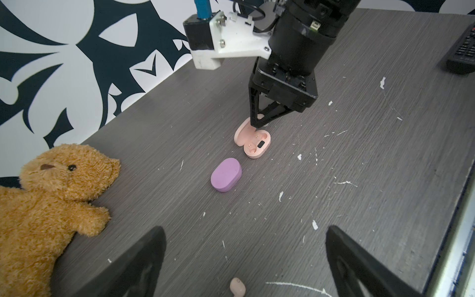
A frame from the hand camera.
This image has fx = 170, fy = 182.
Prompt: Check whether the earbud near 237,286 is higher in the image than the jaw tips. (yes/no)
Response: No.

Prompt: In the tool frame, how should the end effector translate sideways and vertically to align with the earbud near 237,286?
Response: Move the gripper 6 mm left and 165 mm down.

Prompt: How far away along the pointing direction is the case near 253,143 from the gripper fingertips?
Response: Around 222 mm forward.

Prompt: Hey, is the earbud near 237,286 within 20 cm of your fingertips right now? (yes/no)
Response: yes

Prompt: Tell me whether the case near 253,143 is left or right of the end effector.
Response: Pretty sure it's right.

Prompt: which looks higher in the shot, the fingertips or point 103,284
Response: In the shot, the fingertips appear higher than point 103,284.

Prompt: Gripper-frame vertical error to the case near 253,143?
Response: The gripper's vertical error to the case near 253,143, expressed in its own frame, is 59 mm down.

